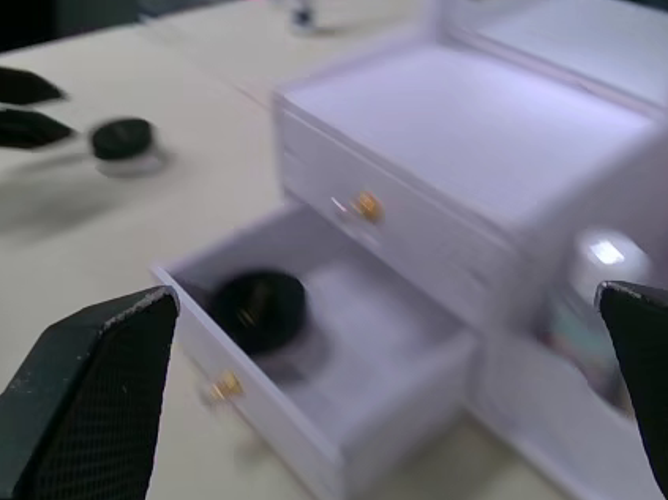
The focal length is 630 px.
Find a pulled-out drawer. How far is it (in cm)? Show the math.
Pixel: (371, 379)
Edges: (218, 244), (422, 443)
Size in the image = √((422 - 218)² + (443 - 244)²) = 285 px
Real size ≈ 14.7 cm
Distance from the camera = focal length × real size / size in the image = 630 × 14.7 / 285 = 32.5 cm
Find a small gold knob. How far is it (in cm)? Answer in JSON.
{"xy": [368, 207], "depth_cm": 30.7}
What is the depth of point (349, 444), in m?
0.25
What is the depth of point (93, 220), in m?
0.46
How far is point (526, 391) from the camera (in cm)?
28.8
